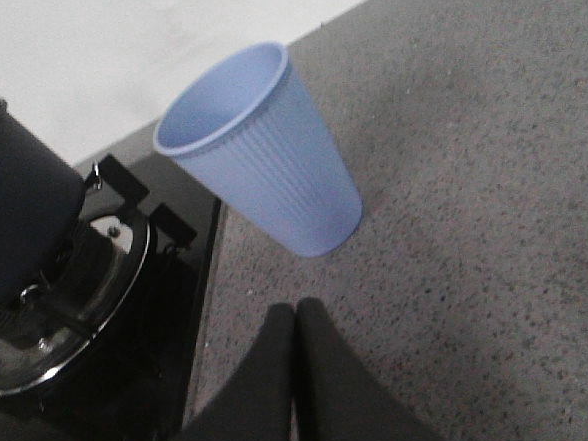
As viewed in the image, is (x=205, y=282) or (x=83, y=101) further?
(x=83, y=101)

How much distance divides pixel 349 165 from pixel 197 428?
27.8 centimetres

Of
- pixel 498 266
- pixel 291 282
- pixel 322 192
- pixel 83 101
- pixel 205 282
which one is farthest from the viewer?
pixel 83 101

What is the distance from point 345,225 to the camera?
0.920 ft

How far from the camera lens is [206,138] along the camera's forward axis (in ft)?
0.719

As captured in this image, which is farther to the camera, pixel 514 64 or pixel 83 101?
pixel 83 101

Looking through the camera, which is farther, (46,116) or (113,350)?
(46,116)

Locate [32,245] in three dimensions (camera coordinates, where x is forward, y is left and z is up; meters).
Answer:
(0.320, 0.169, -0.016)

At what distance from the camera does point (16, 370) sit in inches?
14.31

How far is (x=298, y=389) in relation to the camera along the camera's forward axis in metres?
0.096

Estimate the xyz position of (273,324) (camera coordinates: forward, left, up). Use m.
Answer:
(0.100, 0.004, -0.021)

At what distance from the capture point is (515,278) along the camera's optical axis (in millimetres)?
214

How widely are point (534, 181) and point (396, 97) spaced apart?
0.470ft

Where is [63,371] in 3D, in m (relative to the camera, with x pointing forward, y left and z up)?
(0.346, 0.159, -0.104)

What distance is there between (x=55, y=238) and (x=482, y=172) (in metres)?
0.273

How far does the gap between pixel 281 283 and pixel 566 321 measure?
152mm

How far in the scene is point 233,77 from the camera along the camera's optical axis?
0.931 feet

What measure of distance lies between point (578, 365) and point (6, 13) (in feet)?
1.961

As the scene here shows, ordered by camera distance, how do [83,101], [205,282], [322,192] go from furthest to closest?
1. [83,101]
2. [205,282]
3. [322,192]

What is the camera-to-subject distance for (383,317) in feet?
0.782

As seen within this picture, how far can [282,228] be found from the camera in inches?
10.66

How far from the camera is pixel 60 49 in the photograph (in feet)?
1.797

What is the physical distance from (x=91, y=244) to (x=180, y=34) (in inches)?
10.57
